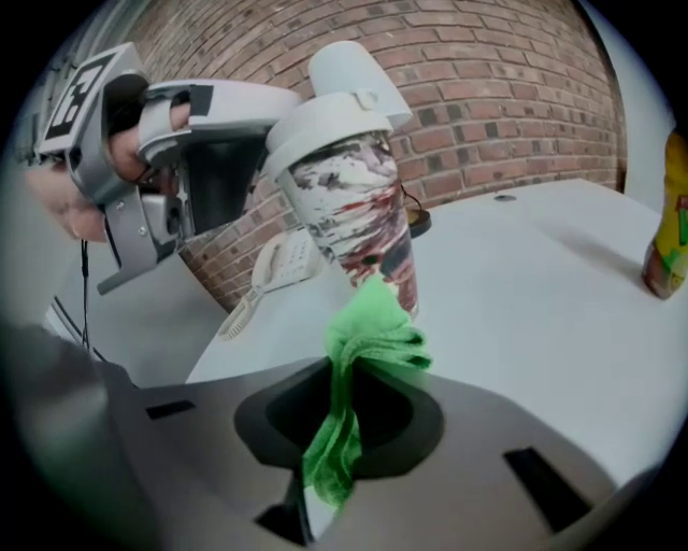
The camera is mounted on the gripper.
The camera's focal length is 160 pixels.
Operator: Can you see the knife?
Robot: no
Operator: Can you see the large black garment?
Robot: no
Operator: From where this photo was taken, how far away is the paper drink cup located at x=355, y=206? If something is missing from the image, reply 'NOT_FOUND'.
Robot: 0.085 m
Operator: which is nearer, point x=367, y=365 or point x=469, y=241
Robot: point x=367, y=365
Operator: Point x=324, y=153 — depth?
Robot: 0.069 m
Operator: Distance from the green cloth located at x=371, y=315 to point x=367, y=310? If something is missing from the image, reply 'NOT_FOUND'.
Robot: 0.005 m
